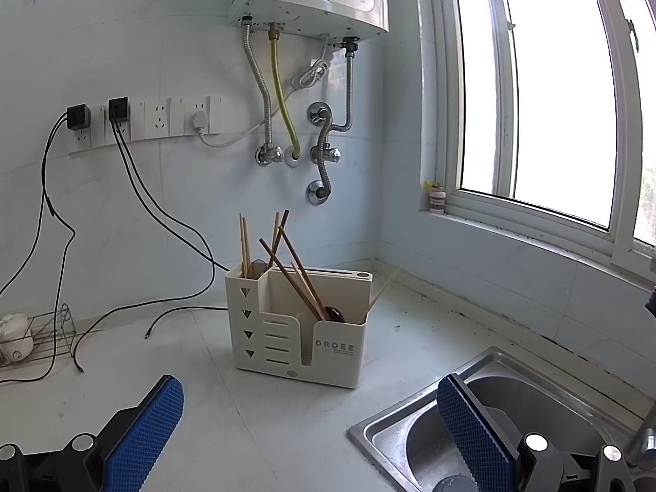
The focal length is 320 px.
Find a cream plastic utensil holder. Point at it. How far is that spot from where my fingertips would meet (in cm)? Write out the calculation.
Where the fingertips would meet: at (311, 377), depth ≈ 12.9 cm
Cream plastic utensil holder: at (278, 337), depth ≈ 47.1 cm
Ahead = object depth − fingertip depth = 47.1 − 12.9 = 34.2 cm
Right of the fingertips ≈ -4.7 cm
Down from the fingertips ≈ 3.5 cm
Distance = √(ahead² + right² + down²) = √(34.2² + (-4.7)² + 3.5²) = 34.7 cm
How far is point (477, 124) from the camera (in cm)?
65.4
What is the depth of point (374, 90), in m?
0.750
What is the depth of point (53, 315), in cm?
55.0
